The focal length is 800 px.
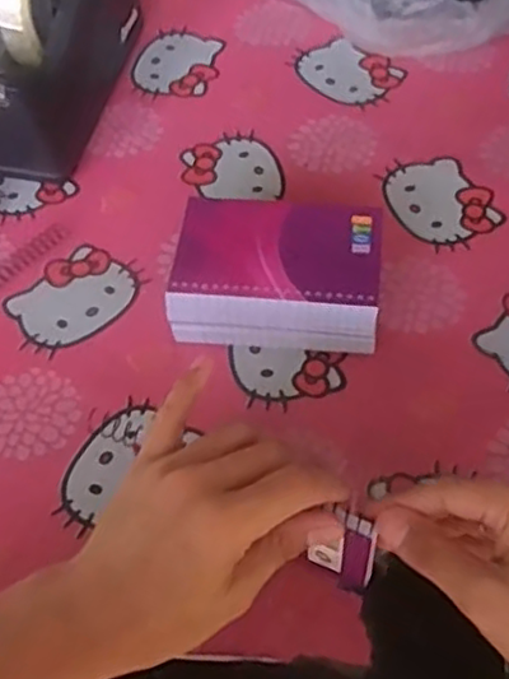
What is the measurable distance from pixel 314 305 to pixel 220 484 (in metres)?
0.167

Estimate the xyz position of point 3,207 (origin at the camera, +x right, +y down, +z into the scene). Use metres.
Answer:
(-0.190, -0.101, 0.612)

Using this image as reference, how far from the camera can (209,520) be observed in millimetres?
344

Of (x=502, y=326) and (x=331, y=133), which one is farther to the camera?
(x=331, y=133)

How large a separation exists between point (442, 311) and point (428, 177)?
122 millimetres

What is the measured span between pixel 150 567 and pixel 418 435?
8.19 inches

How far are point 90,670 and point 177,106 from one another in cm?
46.6

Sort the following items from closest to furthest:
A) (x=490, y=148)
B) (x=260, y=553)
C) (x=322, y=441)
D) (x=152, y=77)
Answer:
(x=260, y=553), (x=322, y=441), (x=490, y=148), (x=152, y=77)

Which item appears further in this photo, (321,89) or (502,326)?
(321,89)

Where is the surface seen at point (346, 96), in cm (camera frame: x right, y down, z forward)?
(7.7, -20.3, 65.6)

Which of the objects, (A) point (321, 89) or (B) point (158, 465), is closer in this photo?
(B) point (158, 465)

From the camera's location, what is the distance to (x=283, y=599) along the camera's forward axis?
439 mm

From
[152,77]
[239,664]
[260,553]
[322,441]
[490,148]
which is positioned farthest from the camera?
[152,77]

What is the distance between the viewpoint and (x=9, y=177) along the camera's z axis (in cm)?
62.7

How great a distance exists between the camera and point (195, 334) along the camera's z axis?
53.1cm

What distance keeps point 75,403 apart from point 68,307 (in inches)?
2.98

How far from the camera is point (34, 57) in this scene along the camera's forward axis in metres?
0.603

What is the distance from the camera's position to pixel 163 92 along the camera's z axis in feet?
2.217

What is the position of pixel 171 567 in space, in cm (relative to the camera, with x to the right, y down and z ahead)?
(-3.5, 9.5, 34.1)

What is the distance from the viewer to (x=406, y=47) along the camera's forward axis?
2.081 ft

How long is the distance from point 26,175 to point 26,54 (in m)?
0.090

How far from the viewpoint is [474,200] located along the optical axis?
1.917 feet

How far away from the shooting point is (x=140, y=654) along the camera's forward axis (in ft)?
1.135
